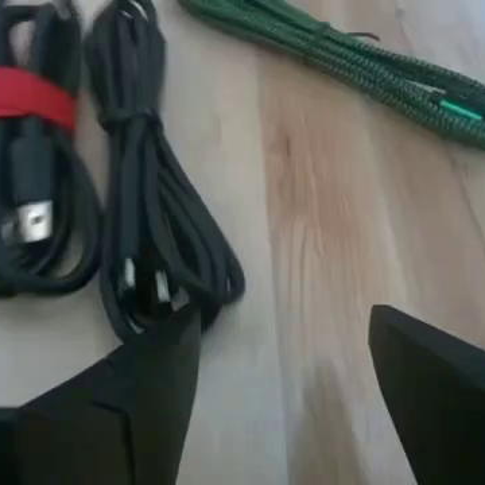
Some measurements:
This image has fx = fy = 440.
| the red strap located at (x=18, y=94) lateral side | left |
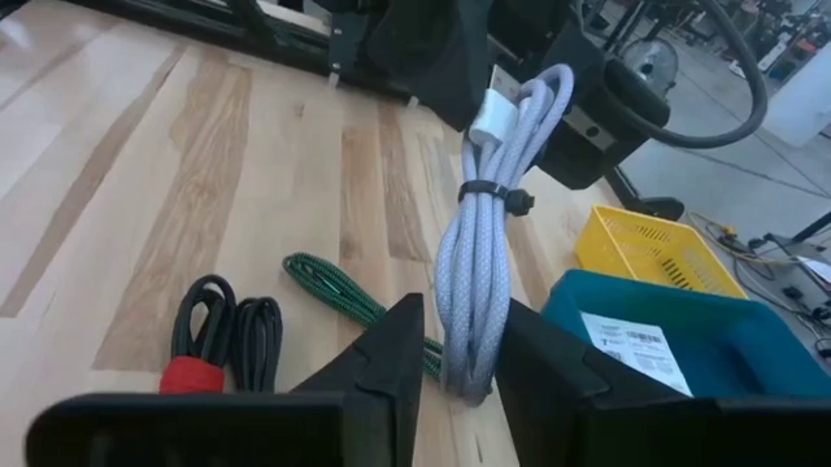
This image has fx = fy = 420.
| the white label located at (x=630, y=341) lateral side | right |
